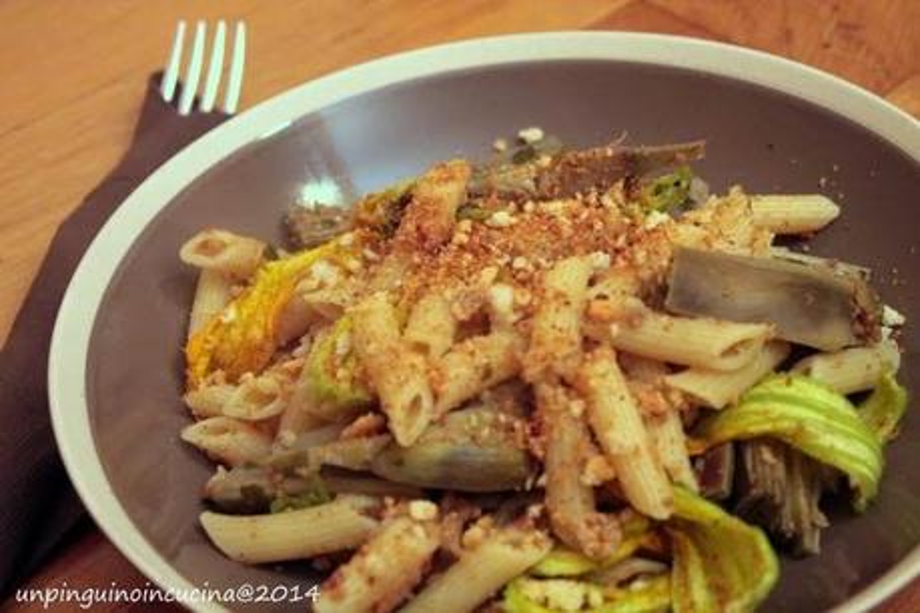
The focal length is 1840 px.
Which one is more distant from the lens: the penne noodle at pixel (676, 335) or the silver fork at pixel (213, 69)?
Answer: The silver fork is the more distant one.
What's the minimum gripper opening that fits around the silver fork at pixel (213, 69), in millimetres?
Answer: Around 27 mm, I'd say.
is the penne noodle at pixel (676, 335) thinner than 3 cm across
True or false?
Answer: True
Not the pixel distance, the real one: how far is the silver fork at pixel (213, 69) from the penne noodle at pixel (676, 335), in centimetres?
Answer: Best guess: 24.2 cm.
